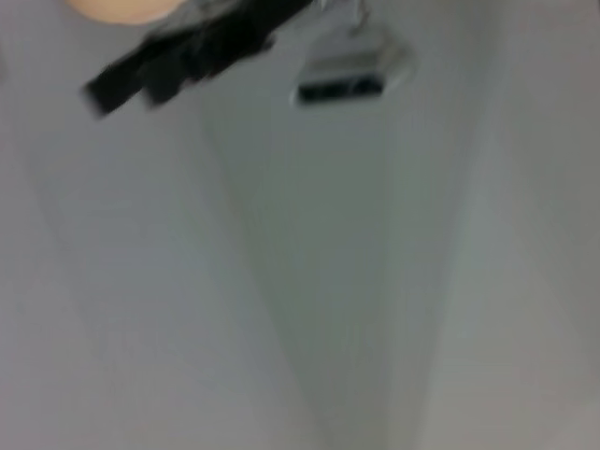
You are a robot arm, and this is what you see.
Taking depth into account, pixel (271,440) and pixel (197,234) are 197 mm apart.
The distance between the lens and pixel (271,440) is 584 mm.
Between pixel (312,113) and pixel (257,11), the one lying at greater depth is pixel (312,113).
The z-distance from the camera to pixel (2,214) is 539 mm.
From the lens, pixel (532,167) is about 565 mm away.
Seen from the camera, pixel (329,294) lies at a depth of 592 mm.
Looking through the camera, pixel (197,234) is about 603 mm away.
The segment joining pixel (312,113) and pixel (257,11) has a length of 244 mm.
